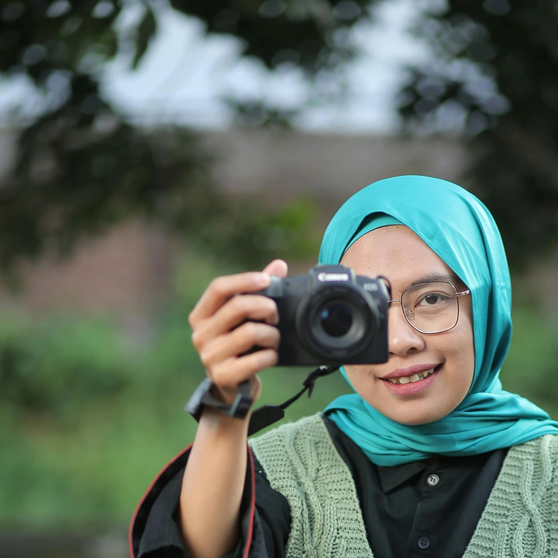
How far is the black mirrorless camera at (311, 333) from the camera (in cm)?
255.1
